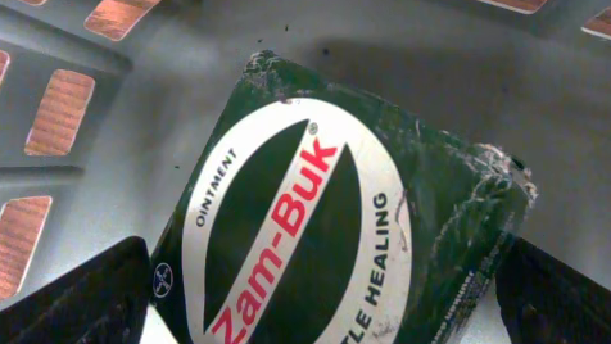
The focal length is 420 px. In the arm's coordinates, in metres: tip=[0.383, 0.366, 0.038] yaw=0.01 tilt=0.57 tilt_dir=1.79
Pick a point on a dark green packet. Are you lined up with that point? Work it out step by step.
Dark green packet: pixel (349, 215)
Going straight down, the gripper lands at: (316, 262)
Gap right in the image: about 0.009 m
Gap up in the image: about 0.014 m
Image right, in the arm's axes = (cos(yaw), sin(yaw)) = (cos(0.01), sin(0.01)) = (1.000, 0.010)
Image up, in the arm's axes = (-sin(yaw), cos(yaw)) = (-0.010, 1.000)
Move = gap right * image right + gap up * image up = 0.009 * (1.000, 0.010) + 0.014 * (-0.010, 1.000) = (0.009, 0.014) m
Goal = tip + move = (0.383, 0.366) + (0.009, 0.014) = (0.392, 0.380) m
Length of the move = sqrt(0.009^2 + 0.014^2) = 0.017 m
Lined up (within 0.02 m)? 0.017 < 0.02, so yes
